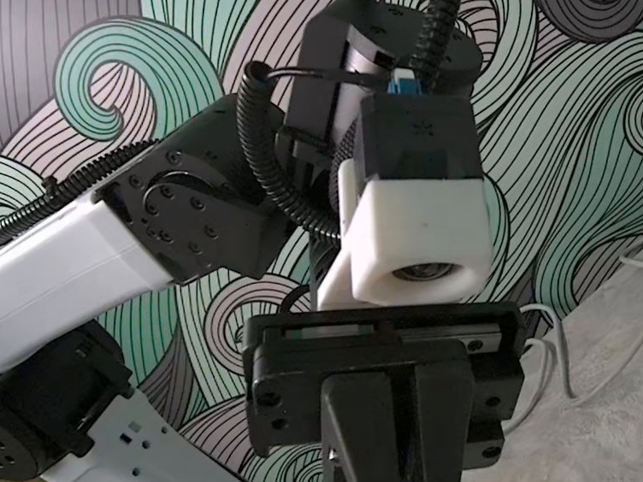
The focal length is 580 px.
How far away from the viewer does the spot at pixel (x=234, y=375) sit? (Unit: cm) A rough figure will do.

85 cm, roughly.

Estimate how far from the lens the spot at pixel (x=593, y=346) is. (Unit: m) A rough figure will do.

0.58 m from the camera.

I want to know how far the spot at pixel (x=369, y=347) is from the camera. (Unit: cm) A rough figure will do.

20 cm or so.

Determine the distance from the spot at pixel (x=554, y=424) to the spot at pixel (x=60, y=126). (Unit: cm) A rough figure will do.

The distance is about 64 cm.

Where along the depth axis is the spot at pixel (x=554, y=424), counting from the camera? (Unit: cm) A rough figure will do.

Maybe 55 cm.

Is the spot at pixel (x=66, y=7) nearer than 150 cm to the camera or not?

Yes.

